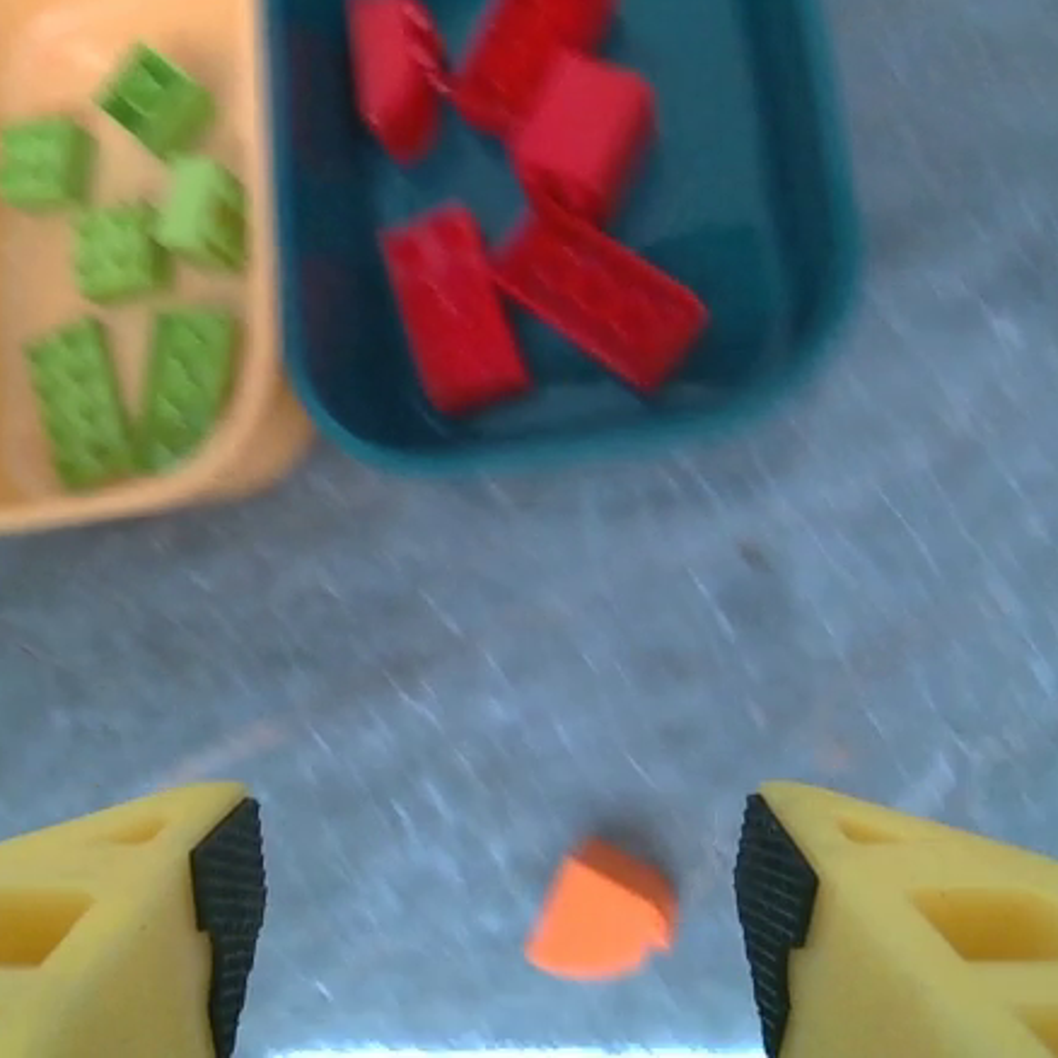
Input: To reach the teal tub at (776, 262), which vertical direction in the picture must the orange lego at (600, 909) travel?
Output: Up.
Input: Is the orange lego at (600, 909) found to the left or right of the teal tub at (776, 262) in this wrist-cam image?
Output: Left.
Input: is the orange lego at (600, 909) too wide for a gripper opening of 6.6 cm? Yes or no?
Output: No.
